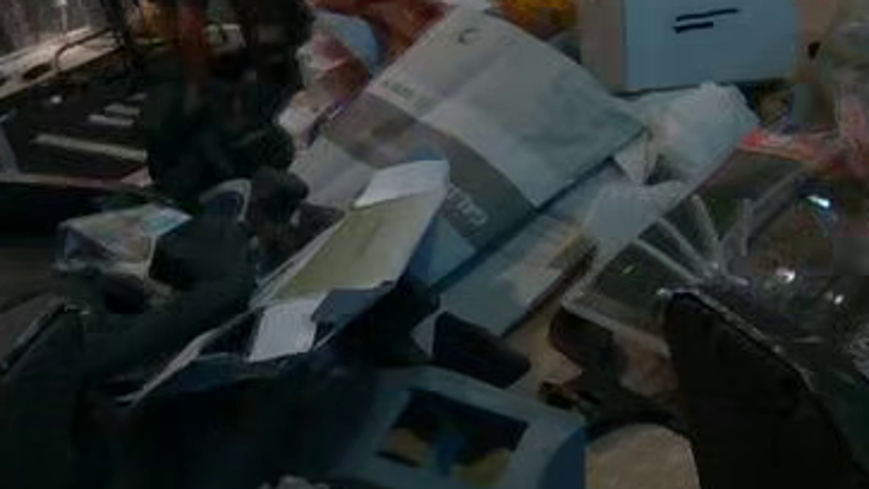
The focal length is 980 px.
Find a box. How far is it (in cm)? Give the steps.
Pixel: (705, 20)
Edge pixels: (579, 32), (796, 16)
Size in the image = sqrt((796 - 579)**2 + (32 - 16)**2) = 218 px
Real size ~ 11.8 cm
Depth = focal length * real size / size in the image = 980 * 11.8 / 218 = 53.0 cm
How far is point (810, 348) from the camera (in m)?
0.086
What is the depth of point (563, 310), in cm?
40.0
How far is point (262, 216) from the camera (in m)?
0.489
